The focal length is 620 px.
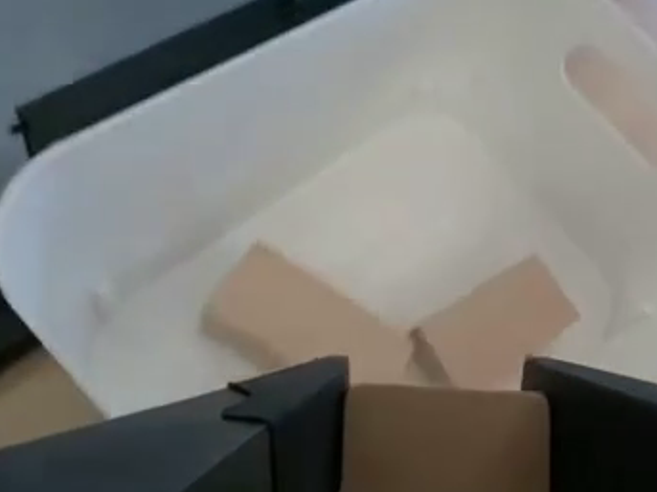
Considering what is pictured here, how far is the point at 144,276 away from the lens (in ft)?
0.697

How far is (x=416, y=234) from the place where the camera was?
0.853ft

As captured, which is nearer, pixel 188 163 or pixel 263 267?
pixel 188 163

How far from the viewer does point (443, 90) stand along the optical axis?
0.260 m

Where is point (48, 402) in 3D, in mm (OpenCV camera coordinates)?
(-84, 48, 192)

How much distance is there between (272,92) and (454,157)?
104 mm

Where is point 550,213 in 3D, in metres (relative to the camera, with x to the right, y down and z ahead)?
(0.094, -0.014, 0.256)

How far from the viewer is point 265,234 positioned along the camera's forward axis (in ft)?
0.786

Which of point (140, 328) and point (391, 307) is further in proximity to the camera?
point (391, 307)

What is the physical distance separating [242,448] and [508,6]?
22.1 cm

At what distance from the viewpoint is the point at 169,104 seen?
0.164 meters

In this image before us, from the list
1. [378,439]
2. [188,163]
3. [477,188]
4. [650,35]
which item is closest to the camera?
[378,439]

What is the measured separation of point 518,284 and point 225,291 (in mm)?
113

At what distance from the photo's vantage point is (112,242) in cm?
19.0

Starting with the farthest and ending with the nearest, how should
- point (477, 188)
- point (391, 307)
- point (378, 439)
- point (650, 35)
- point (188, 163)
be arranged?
point (650, 35) → point (477, 188) → point (391, 307) → point (188, 163) → point (378, 439)

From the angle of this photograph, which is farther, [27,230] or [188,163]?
[188,163]

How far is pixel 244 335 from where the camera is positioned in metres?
0.201

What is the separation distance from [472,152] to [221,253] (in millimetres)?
117

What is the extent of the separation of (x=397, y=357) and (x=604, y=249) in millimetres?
102

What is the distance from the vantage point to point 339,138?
0.262 m

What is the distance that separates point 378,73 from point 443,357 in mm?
113

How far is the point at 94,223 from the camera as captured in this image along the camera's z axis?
0.175 meters

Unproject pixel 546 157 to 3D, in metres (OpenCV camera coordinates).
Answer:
(0.089, -0.036, 0.246)
